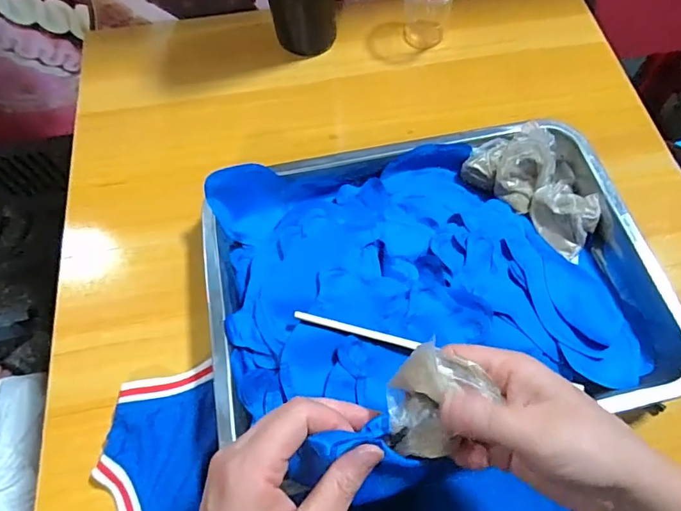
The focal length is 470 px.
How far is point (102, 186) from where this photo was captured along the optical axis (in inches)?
19.15

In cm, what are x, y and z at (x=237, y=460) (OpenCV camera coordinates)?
(-4.6, 9.2, 21.6)

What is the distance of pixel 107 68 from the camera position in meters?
0.58

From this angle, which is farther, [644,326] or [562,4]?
[562,4]

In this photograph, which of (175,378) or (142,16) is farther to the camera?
(142,16)

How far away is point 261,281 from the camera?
39.2cm

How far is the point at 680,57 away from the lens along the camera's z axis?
3.982 feet

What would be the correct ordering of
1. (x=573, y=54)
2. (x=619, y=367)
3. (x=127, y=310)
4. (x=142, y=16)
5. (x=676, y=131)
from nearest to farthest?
(x=619, y=367)
(x=127, y=310)
(x=573, y=54)
(x=142, y=16)
(x=676, y=131)

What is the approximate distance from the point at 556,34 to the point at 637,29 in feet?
3.02

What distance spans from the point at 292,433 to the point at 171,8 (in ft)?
2.00

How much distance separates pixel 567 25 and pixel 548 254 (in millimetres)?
363

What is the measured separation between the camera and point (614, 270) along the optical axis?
39.7 centimetres

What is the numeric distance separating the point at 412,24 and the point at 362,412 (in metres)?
0.52

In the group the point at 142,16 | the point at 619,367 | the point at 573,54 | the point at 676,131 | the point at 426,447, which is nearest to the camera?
the point at 426,447

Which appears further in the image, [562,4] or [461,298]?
[562,4]

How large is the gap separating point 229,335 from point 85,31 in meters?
0.50

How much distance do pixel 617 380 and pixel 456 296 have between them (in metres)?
0.14

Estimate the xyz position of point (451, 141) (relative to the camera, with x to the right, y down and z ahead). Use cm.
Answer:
(10.8, -11.0, 44.9)

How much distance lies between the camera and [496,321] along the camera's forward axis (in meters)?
0.36

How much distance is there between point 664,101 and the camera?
4.148ft

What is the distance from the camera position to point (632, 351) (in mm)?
368

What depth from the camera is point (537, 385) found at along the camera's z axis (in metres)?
0.24

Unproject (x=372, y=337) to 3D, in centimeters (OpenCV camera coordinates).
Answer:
(2.5, 6.1, 35.1)
